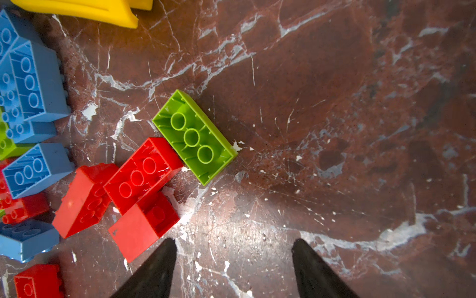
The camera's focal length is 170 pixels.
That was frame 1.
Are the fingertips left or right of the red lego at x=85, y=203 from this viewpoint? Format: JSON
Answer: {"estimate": "right"}
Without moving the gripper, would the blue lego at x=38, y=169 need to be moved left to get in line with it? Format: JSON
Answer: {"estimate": false}
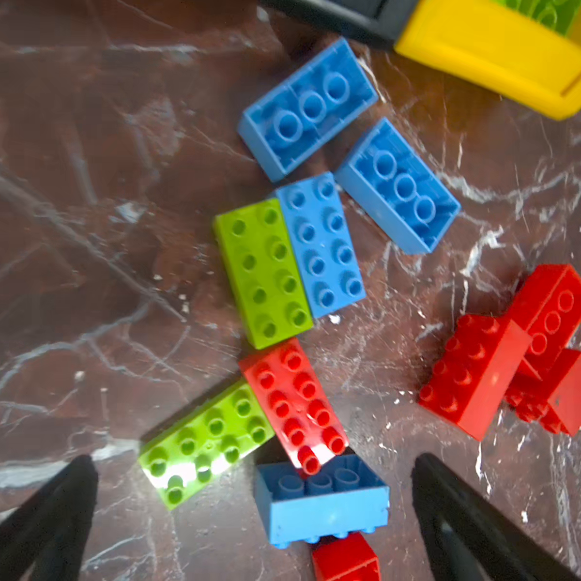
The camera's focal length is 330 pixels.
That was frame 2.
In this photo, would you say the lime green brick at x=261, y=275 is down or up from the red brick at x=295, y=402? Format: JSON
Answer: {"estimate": "up"}
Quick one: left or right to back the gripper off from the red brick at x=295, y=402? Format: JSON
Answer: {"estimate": "left"}
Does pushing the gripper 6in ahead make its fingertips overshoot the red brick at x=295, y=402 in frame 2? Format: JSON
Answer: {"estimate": true}
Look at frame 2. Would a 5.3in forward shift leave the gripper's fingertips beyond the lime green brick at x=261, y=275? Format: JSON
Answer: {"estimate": true}
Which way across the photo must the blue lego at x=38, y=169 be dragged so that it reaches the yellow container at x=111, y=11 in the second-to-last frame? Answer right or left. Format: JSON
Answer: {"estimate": "right"}
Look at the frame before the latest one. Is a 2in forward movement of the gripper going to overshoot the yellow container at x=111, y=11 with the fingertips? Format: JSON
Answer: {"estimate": false}
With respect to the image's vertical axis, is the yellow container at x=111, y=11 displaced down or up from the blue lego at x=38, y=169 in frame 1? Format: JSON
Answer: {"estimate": "up"}
